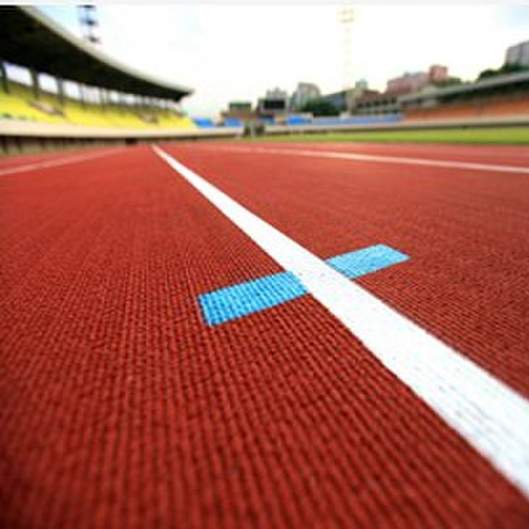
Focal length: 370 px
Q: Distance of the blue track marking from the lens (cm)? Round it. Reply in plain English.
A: Maybe 45cm.
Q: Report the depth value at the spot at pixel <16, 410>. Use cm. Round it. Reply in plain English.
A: That's 42cm.
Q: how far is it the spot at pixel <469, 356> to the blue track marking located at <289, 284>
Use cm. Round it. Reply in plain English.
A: Estimated: 22cm.
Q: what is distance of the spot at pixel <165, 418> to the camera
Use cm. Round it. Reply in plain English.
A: 42cm from the camera.
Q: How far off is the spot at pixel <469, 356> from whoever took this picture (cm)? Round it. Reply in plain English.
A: I'd say 43cm.
